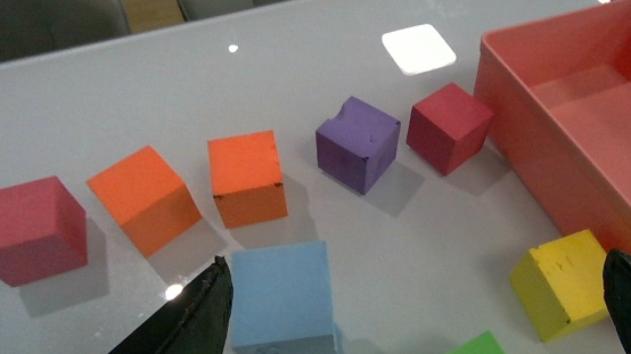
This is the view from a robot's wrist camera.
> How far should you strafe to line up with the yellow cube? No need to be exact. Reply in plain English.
Something like 5 inches to the right.
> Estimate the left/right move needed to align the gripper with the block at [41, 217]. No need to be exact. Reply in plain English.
Roughly 10 inches to the left.
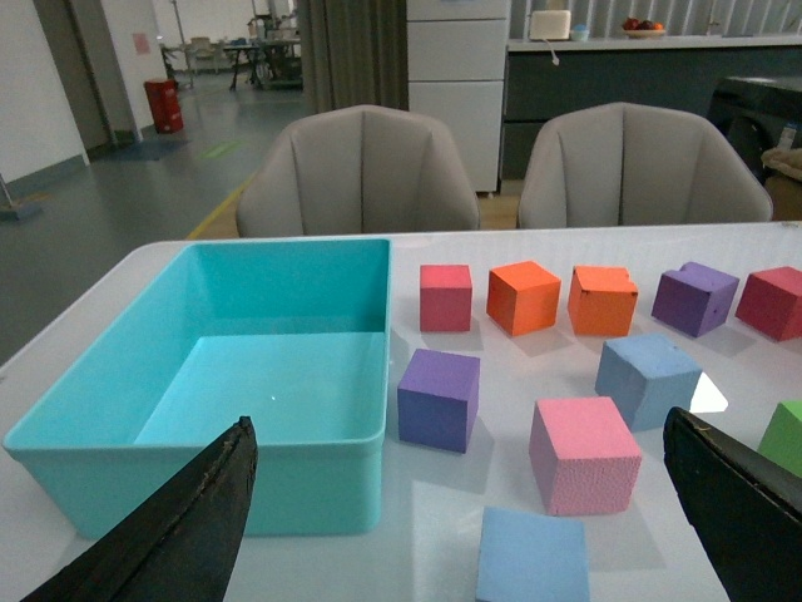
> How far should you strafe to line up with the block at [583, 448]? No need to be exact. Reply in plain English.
Something like 5 inches to the right.
